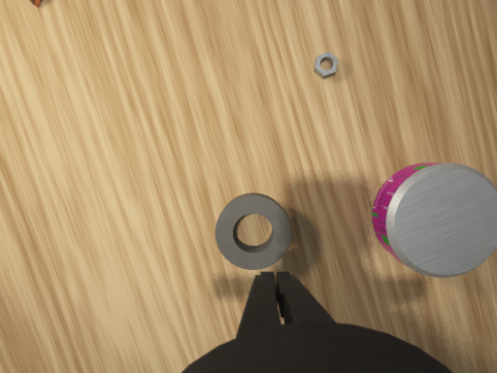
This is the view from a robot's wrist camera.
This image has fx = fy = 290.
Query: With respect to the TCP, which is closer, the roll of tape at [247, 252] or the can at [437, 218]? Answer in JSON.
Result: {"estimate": "roll of tape"}
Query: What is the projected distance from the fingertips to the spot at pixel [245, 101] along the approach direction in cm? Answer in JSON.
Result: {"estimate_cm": 11.9}
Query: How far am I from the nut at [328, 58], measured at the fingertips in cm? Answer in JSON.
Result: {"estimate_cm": 18.0}
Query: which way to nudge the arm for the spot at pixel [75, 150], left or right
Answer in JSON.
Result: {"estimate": "left"}
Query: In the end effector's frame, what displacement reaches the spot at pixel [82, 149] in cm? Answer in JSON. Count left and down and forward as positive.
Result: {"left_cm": 15.4, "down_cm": -6.2, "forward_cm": 12.1}
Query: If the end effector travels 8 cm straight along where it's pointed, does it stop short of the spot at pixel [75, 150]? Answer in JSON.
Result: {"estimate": true}
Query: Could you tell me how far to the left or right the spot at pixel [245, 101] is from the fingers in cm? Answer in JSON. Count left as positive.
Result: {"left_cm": 1.6}
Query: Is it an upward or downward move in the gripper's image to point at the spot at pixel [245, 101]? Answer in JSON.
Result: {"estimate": "up"}
